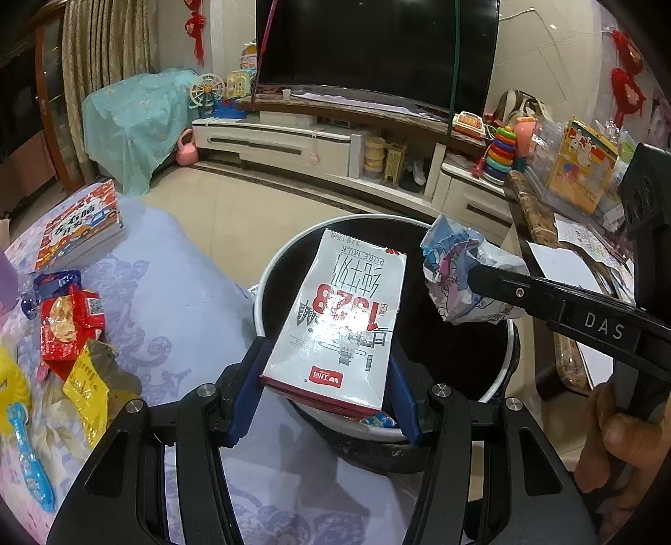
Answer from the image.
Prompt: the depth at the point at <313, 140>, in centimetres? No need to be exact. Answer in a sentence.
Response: The point at <313, 140> has a depth from the camera of 110 cm.

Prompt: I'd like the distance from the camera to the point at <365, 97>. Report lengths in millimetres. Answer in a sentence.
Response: The distance from the camera to the point at <365, 97> is 1000 mm.

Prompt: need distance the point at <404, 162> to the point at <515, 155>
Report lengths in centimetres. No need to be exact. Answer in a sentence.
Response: Between the point at <404, 162> and the point at <515, 155>, the distance is 54 cm.

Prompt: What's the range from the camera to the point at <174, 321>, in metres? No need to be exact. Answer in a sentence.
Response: In camera coordinates, the point at <174, 321> has a depth of 0.18 m.

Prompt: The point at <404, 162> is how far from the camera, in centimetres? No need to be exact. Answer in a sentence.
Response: Seen from the camera, the point at <404, 162> lies at a depth of 111 cm.

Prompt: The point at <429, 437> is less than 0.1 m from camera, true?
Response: yes

